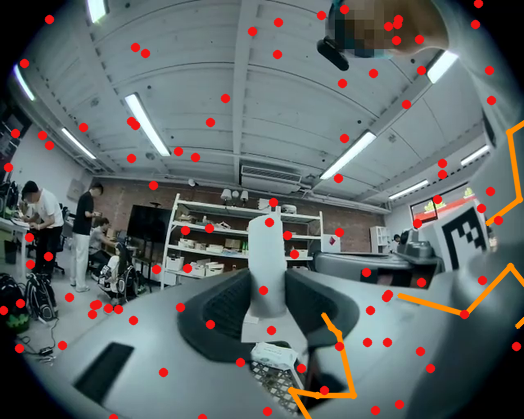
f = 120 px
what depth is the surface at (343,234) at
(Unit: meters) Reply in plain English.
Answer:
3.24m, roughly.
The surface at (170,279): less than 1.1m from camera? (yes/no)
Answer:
No
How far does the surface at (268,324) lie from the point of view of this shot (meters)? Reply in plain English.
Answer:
Somewhere near 1.47m.
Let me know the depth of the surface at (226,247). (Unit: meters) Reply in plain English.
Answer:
Its depth is about 2.29m.
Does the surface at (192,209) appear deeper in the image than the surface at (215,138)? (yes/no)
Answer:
Yes
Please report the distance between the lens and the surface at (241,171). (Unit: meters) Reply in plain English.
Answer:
That's 2.41m.
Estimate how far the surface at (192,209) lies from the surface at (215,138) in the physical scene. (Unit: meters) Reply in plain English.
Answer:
Somewhere around 1.62m.
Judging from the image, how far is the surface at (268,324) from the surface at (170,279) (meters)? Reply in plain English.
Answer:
I get 2.20m.
